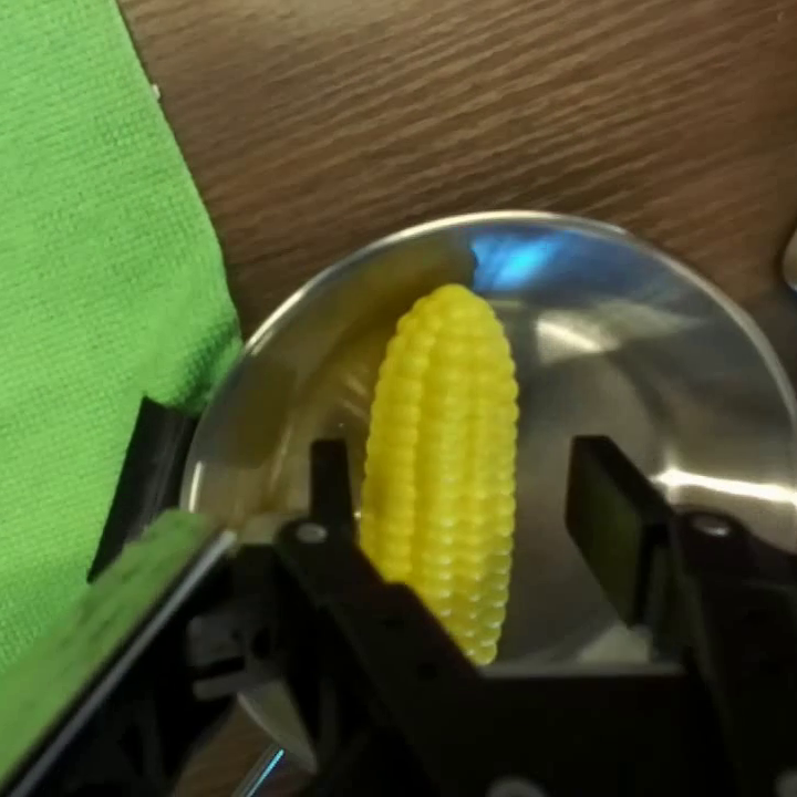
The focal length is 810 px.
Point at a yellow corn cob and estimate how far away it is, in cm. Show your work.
Pixel: (440, 466)
Edge pixels: (366, 468), (514, 477)
Apparent size = √((514 − 366)² + (477 − 468)²) = 148 px
Physical size ≈ 3.1 cm
Depth = focal length × physical size / apparent size = 810 × 3.1 / 148 = 17.0 cm
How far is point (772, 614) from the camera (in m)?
0.098
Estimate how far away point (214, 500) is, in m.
0.180
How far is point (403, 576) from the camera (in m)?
0.163
